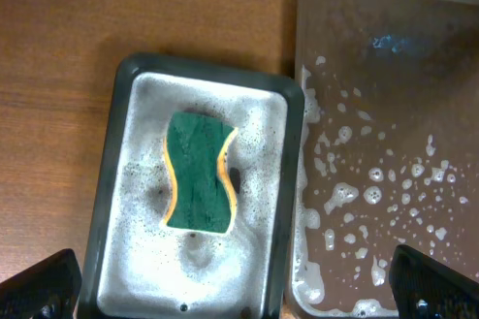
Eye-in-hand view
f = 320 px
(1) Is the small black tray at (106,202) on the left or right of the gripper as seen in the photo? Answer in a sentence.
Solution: In the photo, the small black tray at (106,202) is found to the left of the gripper.
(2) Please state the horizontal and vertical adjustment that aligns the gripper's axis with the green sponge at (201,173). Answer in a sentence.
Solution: To center the green sponge at (201,173) on the tool axis, the gripper moves 35 millimetres left and 81 millimetres down.
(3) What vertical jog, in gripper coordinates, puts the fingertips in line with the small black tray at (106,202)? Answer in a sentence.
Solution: In the end effector's frame, the vertical correction needed to align with the small black tray at (106,202) is 110 millimetres down.
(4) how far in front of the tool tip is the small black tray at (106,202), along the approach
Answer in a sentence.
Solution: The fingertips would draw even with the small black tray at (106,202) after a forward move of 191 millimetres.
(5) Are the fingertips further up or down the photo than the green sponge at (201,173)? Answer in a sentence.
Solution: In the photo, the fingertips appear further down.
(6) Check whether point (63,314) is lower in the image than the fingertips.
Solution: Yes.
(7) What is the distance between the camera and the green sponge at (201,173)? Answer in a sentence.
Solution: Looking through the camera, the green sponge at (201,173) is about 309 millimetres away.
